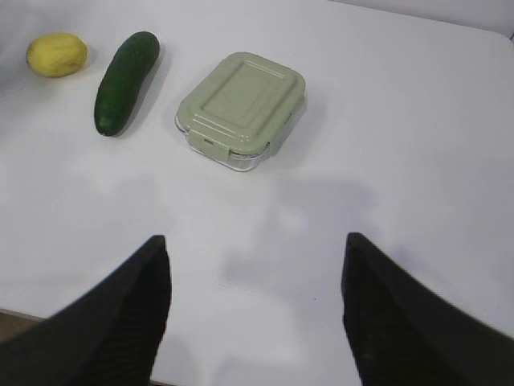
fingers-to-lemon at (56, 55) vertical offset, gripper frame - up by 14 millimeters
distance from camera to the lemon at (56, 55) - 449 millimeters
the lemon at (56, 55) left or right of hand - left
